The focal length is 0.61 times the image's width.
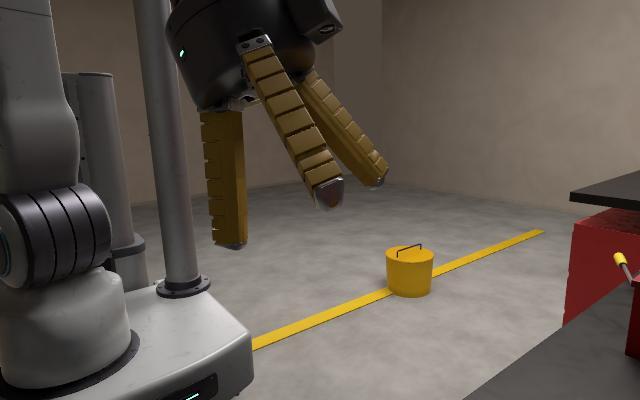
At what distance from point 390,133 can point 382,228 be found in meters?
2.895

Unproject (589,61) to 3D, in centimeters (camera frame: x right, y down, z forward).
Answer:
(287.7, -147.9, 421.8)

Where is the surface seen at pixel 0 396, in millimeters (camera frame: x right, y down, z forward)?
(-342, 210, 423)

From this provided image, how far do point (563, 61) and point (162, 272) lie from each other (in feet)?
15.412

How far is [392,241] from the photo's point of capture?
12.476ft

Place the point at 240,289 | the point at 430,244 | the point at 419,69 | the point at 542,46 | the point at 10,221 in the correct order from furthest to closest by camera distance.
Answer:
the point at 419,69, the point at 542,46, the point at 430,244, the point at 240,289, the point at 10,221

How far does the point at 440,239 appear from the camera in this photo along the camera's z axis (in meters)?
3.815

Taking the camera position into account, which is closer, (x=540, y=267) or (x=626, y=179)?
(x=626, y=179)

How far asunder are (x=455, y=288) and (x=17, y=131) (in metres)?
2.766

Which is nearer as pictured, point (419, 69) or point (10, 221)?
point (10, 221)

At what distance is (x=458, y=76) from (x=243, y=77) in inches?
230.66

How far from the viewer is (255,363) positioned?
6.563 feet

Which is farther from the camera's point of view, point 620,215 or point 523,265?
point 523,265

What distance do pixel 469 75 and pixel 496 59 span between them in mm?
411

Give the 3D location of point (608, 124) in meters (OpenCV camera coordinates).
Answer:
(3.042, -0.796, 4.166)

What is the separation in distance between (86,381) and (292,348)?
1.779 m

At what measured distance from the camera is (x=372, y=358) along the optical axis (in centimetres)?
201.0

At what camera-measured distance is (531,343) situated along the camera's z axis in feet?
6.868

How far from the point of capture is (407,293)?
2.640 metres

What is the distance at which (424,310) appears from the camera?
97.41 inches

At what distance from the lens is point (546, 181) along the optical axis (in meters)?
4.761

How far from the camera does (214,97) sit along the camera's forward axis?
255 millimetres

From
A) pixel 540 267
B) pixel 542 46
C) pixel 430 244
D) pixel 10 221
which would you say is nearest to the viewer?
pixel 10 221
